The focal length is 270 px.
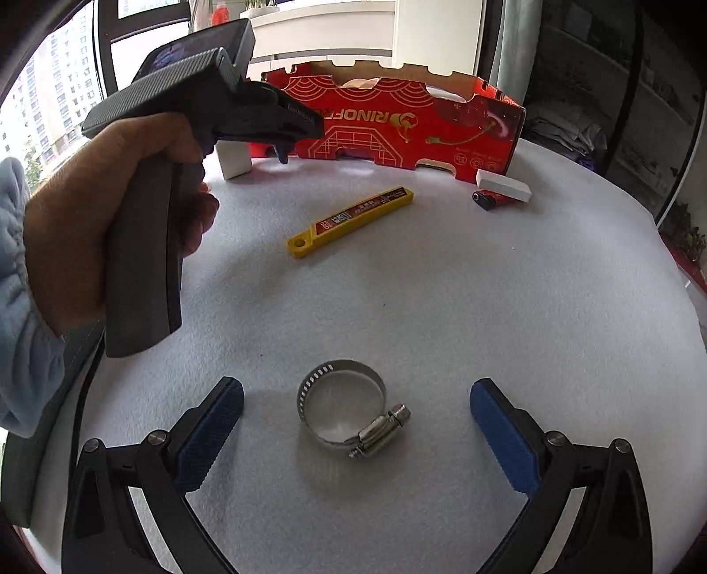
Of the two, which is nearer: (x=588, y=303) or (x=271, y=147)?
(x=588, y=303)

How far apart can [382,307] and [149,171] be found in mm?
127

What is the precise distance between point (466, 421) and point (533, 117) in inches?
41.30

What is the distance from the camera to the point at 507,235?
18.0 centimetres

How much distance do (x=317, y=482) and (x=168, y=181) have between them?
5.43 inches

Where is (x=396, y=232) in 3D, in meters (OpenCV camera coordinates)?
(0.026, -0.047, 0.176)

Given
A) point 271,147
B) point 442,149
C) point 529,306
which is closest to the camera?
point 529,306

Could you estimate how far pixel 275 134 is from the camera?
0.152m

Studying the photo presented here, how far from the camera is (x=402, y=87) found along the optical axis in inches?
6.57

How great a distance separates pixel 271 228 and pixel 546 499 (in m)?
0.199

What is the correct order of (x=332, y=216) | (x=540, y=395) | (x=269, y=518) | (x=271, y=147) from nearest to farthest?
1. (x=269, y=518)
2. (x=540, y=395)
3. (x=332, y=216)
4. (x=271, y=147)

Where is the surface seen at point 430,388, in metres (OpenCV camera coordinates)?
(0.033, 0.039, 0.114)

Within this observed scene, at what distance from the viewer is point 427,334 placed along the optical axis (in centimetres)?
13.1

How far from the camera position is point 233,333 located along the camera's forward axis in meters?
0.129

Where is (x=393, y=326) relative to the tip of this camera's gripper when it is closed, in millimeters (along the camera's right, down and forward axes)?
(17, -25, 4)

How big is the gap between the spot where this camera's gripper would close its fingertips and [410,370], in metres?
0.026

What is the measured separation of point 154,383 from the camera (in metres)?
0.109

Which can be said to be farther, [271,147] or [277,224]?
[271,147]

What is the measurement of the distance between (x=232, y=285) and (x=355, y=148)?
171mm

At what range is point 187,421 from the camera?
0.240 feet

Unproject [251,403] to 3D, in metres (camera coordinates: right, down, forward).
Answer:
(-0.047, 0.045, 0.108)

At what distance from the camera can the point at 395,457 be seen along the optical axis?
0.317ft

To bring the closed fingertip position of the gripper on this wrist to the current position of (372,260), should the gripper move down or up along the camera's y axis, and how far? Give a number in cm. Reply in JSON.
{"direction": "up", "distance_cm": 6.1}

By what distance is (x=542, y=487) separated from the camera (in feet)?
0.148

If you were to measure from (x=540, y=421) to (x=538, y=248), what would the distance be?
133 millimetres

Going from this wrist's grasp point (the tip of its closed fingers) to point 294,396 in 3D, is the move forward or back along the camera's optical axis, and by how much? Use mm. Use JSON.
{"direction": "back", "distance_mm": 18}

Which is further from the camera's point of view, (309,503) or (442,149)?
(442,149)
